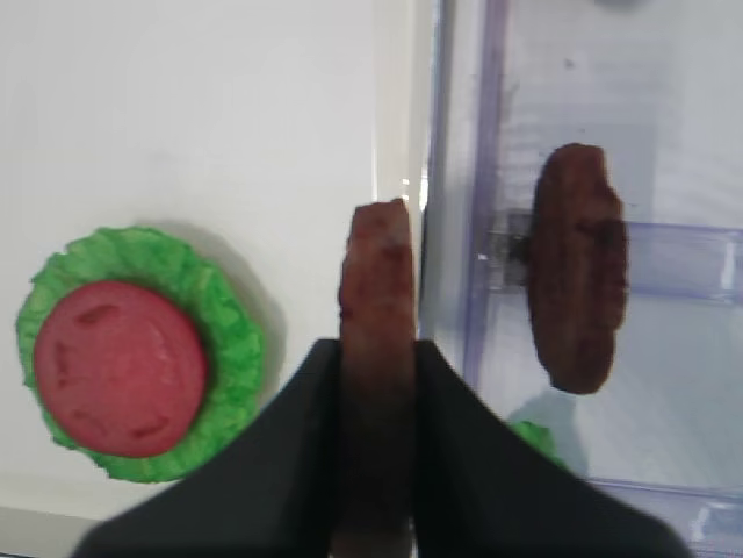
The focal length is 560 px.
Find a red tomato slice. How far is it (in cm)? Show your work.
Location: (120, 360)
Endpoints: (35, 341), (201, 396)
Apparent span = sqrt((201 - 35)**2 + (396 - 341)**2) = 175 px
Physical span ~ 8.1 cm
Distance = focal length * physical span / apparent span = 560 * 8.1 / 175 = 25.9 cm
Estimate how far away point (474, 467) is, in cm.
7.1
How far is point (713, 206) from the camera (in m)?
0.257
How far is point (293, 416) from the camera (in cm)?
8.6
